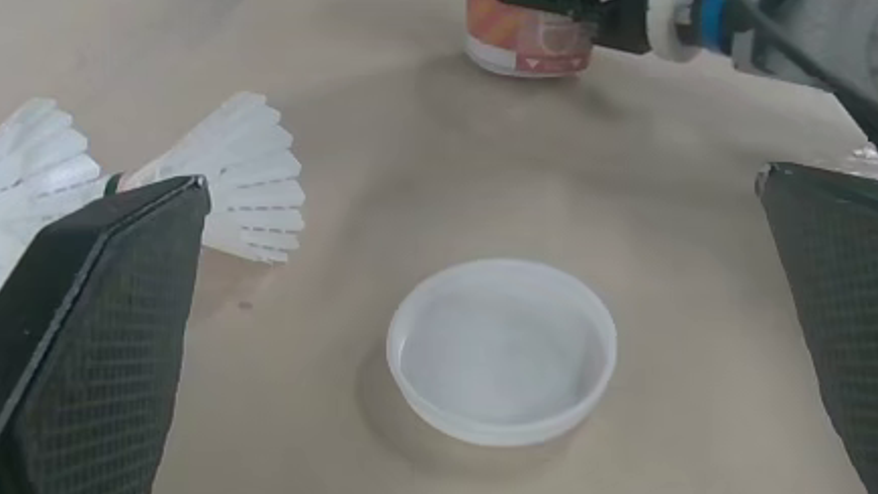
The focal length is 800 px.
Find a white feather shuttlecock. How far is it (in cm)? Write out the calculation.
Location: (237, 144)
Endpoints: (187, 135), (278, 259)
Apparent size = √((278 - 187)² + (259 - 135)²) = 154 px
True size ≈ 5.4 cm
Depth = focal length × true size / apparent size = 800 × 5.4 / 154 = 28.1 cm
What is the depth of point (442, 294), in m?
0.263
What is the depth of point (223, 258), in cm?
28.7
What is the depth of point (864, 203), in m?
0.078
